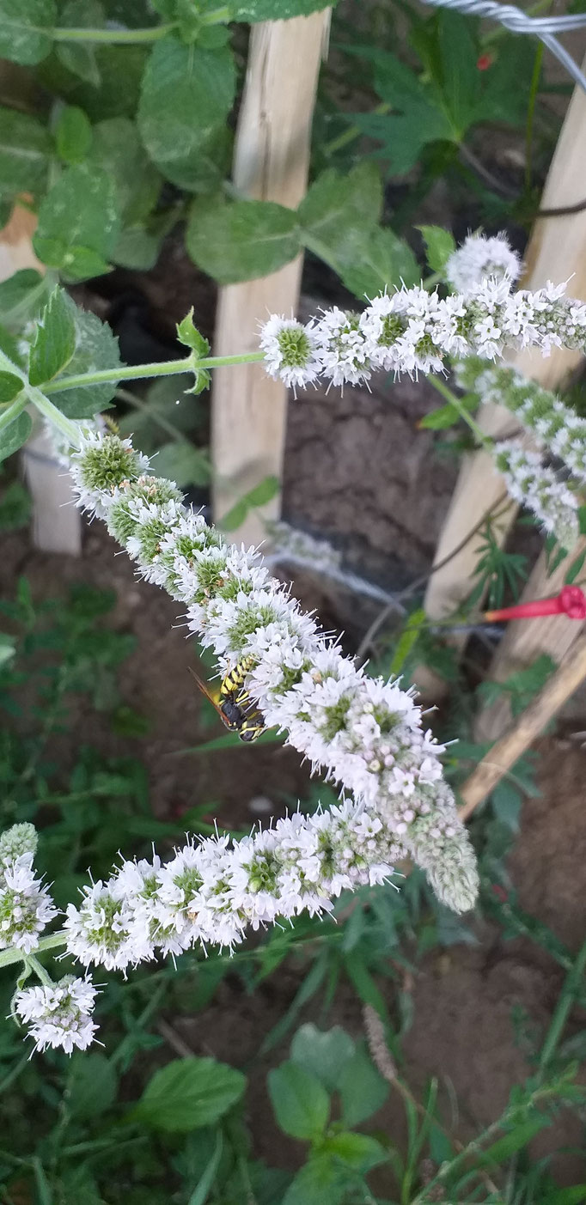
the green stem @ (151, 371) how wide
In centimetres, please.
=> 0.2
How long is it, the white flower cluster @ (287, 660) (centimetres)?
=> 8.3
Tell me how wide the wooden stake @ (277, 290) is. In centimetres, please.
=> 1.8
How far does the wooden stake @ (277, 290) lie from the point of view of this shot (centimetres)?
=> 26.2
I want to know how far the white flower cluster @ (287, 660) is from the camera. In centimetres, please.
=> 14.7
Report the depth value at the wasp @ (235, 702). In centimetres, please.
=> 18.8
